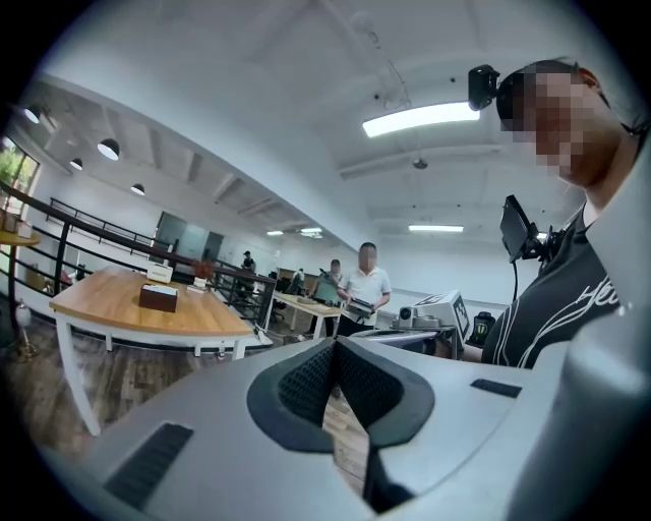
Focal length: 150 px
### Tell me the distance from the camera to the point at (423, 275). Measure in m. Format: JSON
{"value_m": 4.09}

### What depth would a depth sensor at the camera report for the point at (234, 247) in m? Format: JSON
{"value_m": 5.75}

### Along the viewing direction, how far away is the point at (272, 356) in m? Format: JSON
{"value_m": 0.08}

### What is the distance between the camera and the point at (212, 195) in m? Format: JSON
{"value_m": 4.87}

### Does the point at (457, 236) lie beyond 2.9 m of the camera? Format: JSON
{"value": true}

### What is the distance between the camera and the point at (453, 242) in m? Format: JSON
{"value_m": 3.89}

